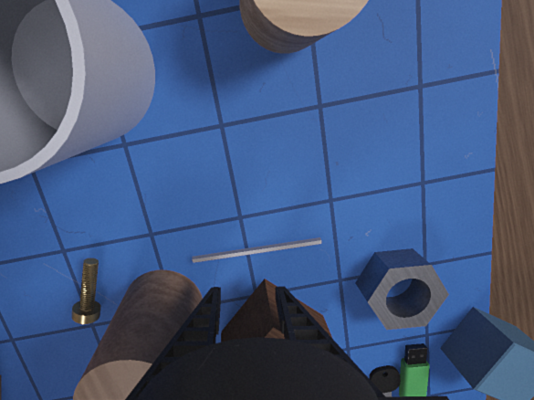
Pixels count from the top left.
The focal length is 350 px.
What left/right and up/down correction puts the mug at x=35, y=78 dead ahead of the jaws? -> left by 0.100 m; up by 0.101 m
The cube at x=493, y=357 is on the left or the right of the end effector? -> right
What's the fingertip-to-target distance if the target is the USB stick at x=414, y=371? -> 0.129 m
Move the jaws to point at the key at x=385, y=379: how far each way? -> right by 0.091 m; down by 0.084 m
